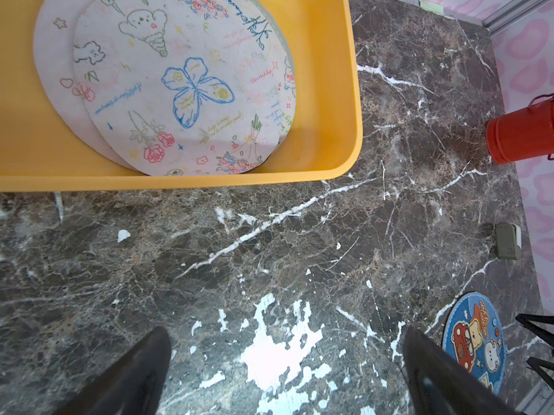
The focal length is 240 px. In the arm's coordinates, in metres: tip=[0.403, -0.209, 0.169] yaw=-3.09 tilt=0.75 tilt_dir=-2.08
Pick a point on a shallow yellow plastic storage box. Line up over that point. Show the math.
Shallow yellow plastic storage box: at (16, 149)
Going straight down, the gripper lands at: (214, 280)
Offset right in the image ≈ -0.150 m
Offset up in the image ≈ 0.100 m
Image right, in the arm's axes = (cos(yaw), sin(yaw)) = (cos(-3.09), sin(-3.09)) = (-0.999, -0.052)
Image up, in the arm's axes = (-sin(yaw), cos(yaw)) = (0.052, -0.999)
Move = offset right × image right + offset up × image up = -0.150 × (-0.999, -0.052) + 0.100 × (0.052, -0.999) = (0.155, -0.092) m
Target = tip + move = (0.403, -0.209) + (0.155, -0.092) = (0.558, -0.301) m
Distance to move = √(0.155² + (-0.092)²) = 0.180 m
Lined up before moving (within 0.02 m)? 0.180 ≥ 0.02, so no
